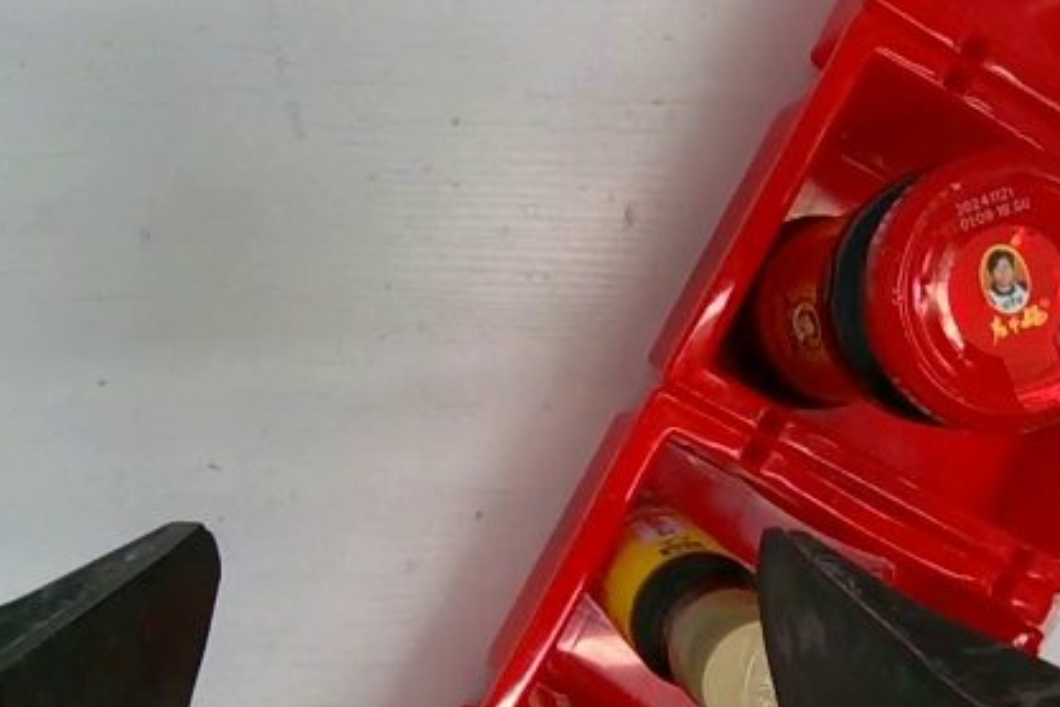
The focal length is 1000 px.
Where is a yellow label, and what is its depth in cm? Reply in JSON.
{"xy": [657, 535], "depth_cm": 28.3}
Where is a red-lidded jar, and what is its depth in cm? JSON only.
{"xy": [974, 298], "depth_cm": 22.7}
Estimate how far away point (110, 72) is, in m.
0.33
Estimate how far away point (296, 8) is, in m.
0.34
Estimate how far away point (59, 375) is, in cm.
34.1
